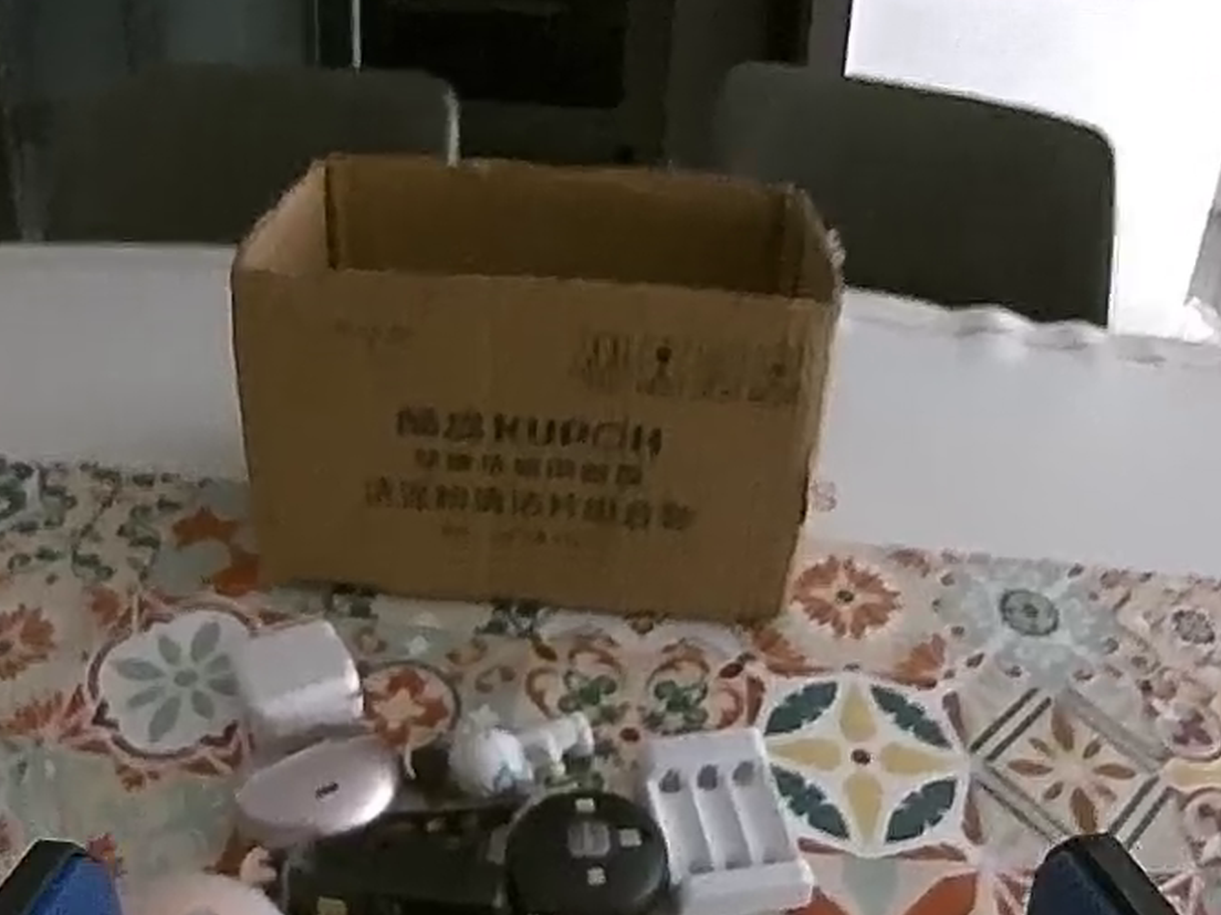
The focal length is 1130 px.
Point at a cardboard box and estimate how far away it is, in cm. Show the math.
Location: (508, 380)
Endpoints: (237, 360), (821, 405)
Span in the image = sqrt((821 - 237)^2 + (405 - 360)^2) = 586 px
Real span ≈ 22.3 cm
Distance = focal length * real span / span in the image = 1130 * 22.3 / 586 = 43.0 cm
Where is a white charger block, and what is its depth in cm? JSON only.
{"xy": [710, 791], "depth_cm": 40.5}
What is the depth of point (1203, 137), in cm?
142.1
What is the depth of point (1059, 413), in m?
0.657
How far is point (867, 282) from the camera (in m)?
0.926
